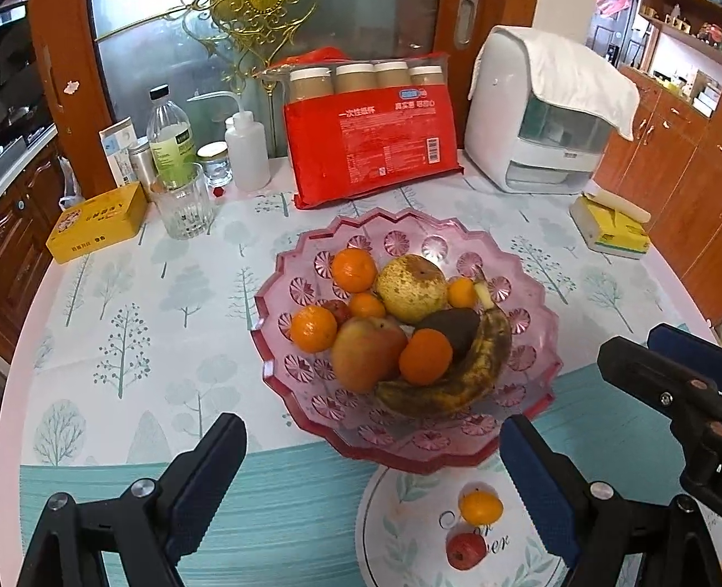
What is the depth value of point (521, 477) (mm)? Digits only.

85

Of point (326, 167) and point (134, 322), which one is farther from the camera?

point (326, 167)

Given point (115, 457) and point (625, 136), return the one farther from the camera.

point (625, 136)

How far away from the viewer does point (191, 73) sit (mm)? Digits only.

461

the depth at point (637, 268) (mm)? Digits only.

458

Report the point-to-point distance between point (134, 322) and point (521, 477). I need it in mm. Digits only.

422

